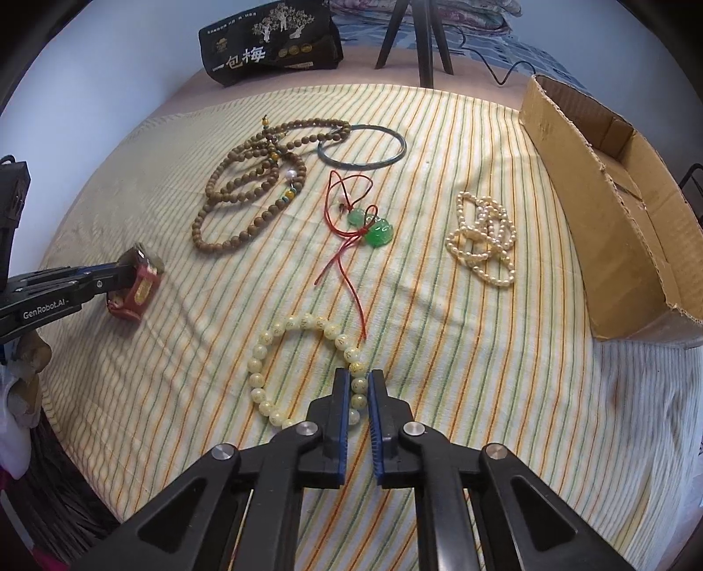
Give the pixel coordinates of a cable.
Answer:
[505, 74]

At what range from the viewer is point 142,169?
23.1 centimetres

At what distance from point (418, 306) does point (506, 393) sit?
0.06 metres

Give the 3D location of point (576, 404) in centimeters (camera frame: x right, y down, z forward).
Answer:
(12.2, 5.4, 10.2)

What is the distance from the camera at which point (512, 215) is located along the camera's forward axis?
149 millimetres

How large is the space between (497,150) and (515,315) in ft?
0.48

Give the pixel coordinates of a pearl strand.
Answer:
(483, 239)

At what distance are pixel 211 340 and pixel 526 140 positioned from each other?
30.9 centimetres

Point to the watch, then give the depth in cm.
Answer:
(135, 288), 13.9 cm

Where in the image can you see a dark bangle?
(360,145)

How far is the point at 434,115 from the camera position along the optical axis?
20.3cm

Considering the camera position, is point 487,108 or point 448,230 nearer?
point 448,230

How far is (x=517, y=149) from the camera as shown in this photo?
178 millimetres

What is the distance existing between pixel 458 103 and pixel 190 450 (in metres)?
0.37

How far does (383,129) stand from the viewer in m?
0.20

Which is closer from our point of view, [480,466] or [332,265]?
[480,466]

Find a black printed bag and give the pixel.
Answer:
[268, 44]

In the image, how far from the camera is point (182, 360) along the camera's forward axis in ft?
0.43

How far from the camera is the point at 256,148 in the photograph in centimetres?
20.2

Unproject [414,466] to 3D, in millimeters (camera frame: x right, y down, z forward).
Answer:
(18, 46, 66)

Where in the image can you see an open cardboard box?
[615,211]

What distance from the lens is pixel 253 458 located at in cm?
6.7
